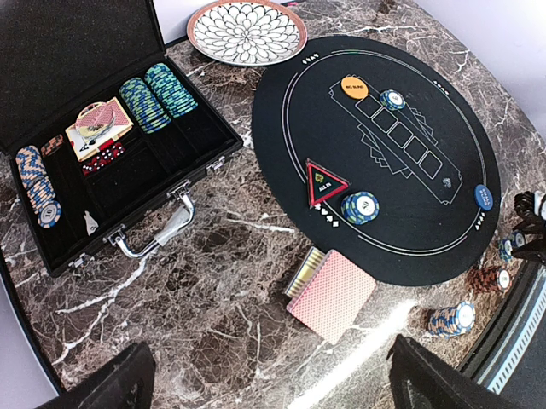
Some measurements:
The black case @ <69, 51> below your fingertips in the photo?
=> No.
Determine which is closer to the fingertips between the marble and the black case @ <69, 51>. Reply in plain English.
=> Between the marble and the black case @ <69, 51>, my fingertips are closest to the marble.
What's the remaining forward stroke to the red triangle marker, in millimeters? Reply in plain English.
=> The along-axis distance from the fingertips to the red triangle marker works out to 302 mm.
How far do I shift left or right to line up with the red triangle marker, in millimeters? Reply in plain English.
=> The left-right offset of the red triangle marker with respect to the end effector is 76 mm to the right.
